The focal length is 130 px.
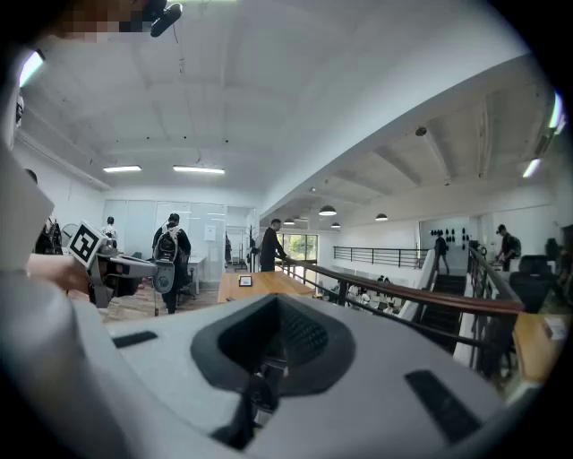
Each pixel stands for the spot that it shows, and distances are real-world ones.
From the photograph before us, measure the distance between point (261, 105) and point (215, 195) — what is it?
2.822 meters

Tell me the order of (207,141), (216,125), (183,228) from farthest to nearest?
(183,228) → (207,141) → (216,125)

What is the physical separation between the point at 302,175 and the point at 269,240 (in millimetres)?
1324

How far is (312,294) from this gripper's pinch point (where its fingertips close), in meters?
1.507

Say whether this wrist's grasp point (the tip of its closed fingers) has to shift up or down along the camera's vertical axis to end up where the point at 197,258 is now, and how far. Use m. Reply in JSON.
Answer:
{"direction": "down", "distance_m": 0.777}

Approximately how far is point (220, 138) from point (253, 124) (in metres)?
0.963

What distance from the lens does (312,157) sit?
165.8 cm

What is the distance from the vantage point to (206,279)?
367.5 centimetres

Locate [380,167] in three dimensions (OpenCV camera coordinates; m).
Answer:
(3.322, -2.030, 3.629)

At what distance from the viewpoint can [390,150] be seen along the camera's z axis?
2.814 m

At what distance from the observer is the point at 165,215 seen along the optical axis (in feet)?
10.981

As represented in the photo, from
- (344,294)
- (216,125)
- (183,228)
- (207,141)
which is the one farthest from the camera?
(183,228)

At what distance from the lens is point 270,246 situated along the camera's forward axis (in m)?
2.565

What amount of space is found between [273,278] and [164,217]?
3.802 m

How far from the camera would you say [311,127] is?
1.652 metres

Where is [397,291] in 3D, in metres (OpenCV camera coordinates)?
(0.790, 0.423, 0.689)

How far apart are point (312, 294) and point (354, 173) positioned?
14.869 feet

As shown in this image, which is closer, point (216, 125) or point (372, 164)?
point (216, 125)

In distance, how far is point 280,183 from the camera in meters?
2.805

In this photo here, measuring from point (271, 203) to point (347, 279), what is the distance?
264.9 centimetres

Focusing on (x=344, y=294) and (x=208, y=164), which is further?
(x=208, y=164)

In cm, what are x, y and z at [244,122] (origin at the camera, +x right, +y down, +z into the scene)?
(-75.1, -233.0, 247.0)

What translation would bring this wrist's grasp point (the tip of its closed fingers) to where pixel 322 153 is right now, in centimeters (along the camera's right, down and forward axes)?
(52.4, -94.5, 134.2)

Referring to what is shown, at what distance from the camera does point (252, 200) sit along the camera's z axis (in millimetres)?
4302

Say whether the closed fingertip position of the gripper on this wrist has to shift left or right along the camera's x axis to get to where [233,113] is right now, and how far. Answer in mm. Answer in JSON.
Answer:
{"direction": "left", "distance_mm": 935}

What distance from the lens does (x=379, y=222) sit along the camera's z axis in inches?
232.77
